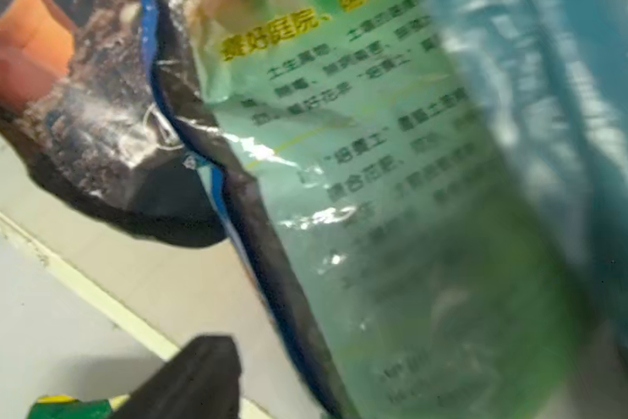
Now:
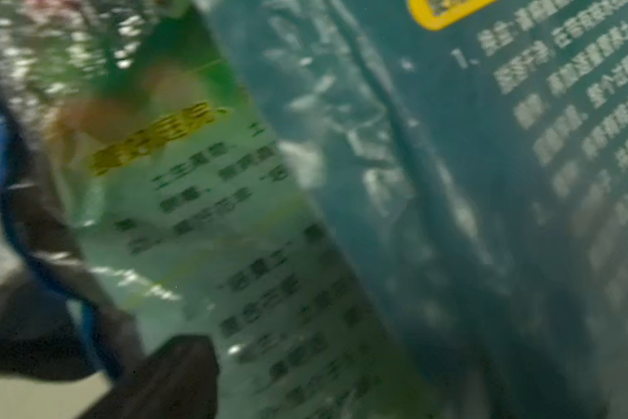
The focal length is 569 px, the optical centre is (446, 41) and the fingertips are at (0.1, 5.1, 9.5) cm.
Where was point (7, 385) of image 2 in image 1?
[145, 248]
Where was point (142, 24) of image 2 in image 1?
out of view
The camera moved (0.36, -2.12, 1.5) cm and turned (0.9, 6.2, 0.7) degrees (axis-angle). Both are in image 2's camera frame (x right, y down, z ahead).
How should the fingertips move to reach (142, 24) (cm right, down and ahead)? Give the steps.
Match in image 1: out of view, so can't triangulate
Depth: about 13.2 cm
Right of the camera = (x - centre x) * depth / focal length = (142 - 446) * 13.2 / 569 = -7.1 cm
Down from the camera = (y - centre y) * depth / focal length = (24 - 41) * 13.2 / 569 = -0.4 cm
Offset = (right, down, depth) - fingertips = (-7.1, -0.4, 13.2) - (0.1, 5.1, 9.5) = (-7.2, -5.5, 3.7) cm
Between the fingers? no
